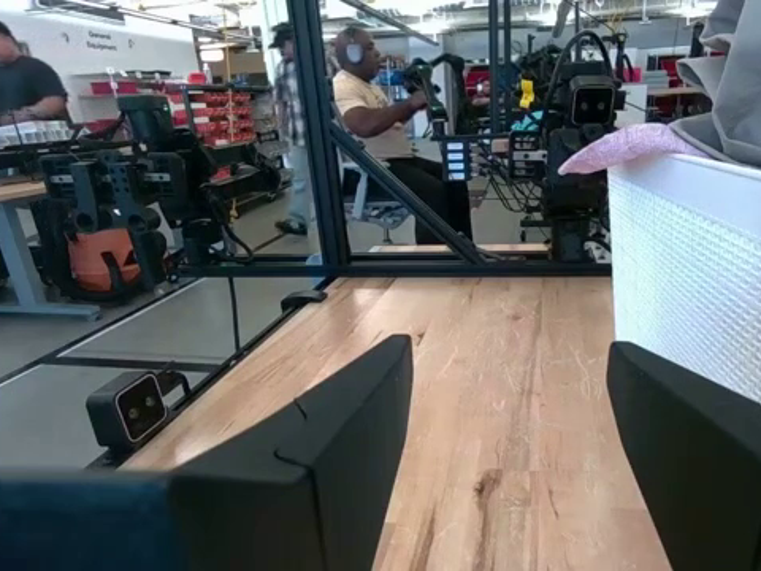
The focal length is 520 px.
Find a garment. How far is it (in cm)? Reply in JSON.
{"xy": [16, 84], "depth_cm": 319.0}
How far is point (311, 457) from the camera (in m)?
0.061
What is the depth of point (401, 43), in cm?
467.8
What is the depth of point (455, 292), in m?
0.761
